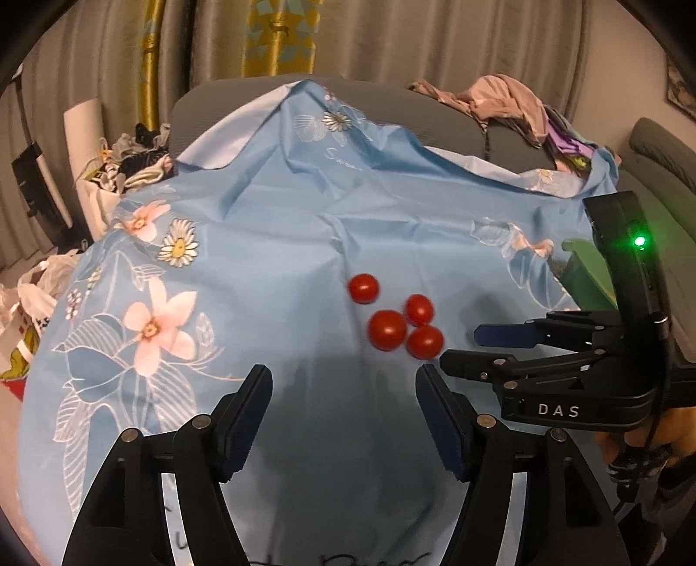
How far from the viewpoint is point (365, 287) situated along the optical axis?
0.760 feet

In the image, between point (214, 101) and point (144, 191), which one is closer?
point (144, 191)

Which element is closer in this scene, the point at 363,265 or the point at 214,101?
the point at 363,265

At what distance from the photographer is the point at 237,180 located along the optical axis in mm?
356

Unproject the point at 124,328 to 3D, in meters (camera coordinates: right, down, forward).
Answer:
(-0.197, 0.026, 0.176)

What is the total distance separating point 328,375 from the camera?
0.602 ft

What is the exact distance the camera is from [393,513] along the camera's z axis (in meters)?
0.116

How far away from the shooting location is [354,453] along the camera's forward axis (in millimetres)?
146

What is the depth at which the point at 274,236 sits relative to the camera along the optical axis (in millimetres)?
253

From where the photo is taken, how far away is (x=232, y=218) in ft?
0.984

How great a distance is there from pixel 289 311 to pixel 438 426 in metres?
0.160

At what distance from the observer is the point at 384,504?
121 millimetres

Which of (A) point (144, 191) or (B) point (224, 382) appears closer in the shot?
(B) point (224, 382)

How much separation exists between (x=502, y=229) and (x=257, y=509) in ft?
1.382

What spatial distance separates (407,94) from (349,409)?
67.1 centimetres

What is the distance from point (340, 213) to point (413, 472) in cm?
26.3

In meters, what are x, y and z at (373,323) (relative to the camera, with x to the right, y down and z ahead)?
(0.020, 0.019, 0.202)
